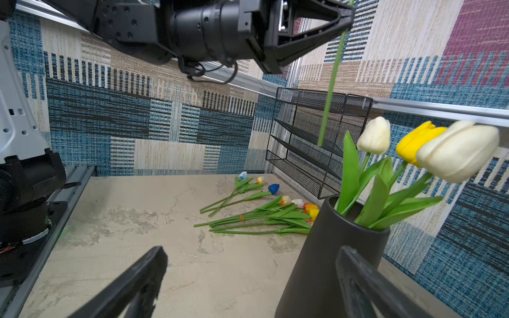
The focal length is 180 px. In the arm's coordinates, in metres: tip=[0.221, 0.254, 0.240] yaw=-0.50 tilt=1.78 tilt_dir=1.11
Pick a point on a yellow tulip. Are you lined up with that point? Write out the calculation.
Yellow tulip: pixel (426, 131)
Going straight down, the gripper lands: below the picture
Offset right in the picture ≈ 0.165 m
Offset up in the picture ≈ 0.099 m
Picture right, in the arm's axes = (cos(yaw), sin(yaw)) = (cos(-0.50), sin(-0.50)) = (0.878, -0.479)
Picture up, in the arm's axes = (-sin(yaw), cos(yaw)) = (0.479, 0.878)
Move = offset right × picture right + offset up × picture up = 0.165 × (0.878, -0.479) + 0.099 × (0.479, 0.878) = (0.192, 0.008) m
New position = tip + move = (0.221, 0.254) + (0.192, 0.008) = (0.413, 0.262) m
Length of the move = √(0.192² + 0.008²) = 0.192 m
Lined up (within 0.02 m)? 0.192 ≥ 0.02, so no
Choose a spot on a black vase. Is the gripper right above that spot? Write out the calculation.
Black vase: pixel (311, 297)
Going straight down, the gripper lands: below the picture
Offset right in the picture ≈ 0.102 m
Offset up in the picture ≈ 0.089 m
Picture right, in the arm's axes = (cos(yaw), sin(yaw)) = (cos(-0.50), sin(-0.50)) = (0.878, -0.479)
Picture up, in the arm's axes = (-sin(yaw), cos(yaw)) = (0.479, 0.878)
Move = offset right × picture right + offset up × picture up = 0.102 × (0.878, -0.479) + 0.089 × (0.479, 0.878) = (0.132, 0.029) m
New position = tip + move = (0.221, 0.254) + (0.132, 0.029) = (0.353, 0.283) m
Length of the move = √(0.132² + 0.029²) = 0.135 m
Lined up (within 0.02 m)? 0.135 ≥ 0.02, so no
